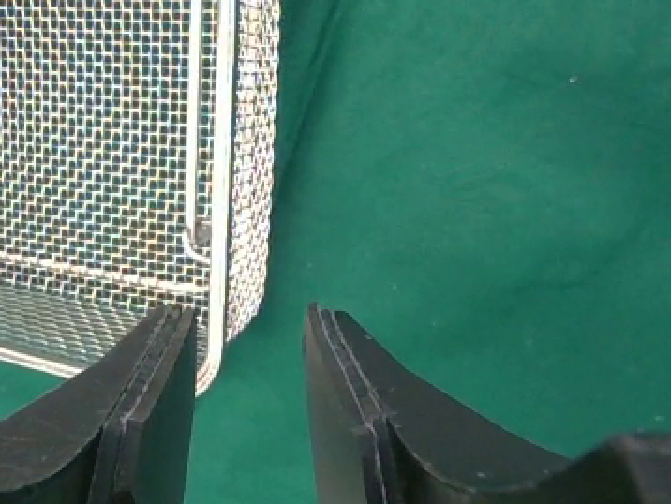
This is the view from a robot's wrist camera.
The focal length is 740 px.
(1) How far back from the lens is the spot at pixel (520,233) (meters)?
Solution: 0.298
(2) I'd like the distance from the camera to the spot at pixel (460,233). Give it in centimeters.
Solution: 30.4
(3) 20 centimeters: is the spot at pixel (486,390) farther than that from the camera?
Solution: Yep
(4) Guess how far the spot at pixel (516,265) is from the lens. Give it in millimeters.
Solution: 301
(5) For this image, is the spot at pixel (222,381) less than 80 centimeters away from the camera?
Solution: Yep
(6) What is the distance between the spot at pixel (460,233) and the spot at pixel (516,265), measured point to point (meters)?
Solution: 0.025
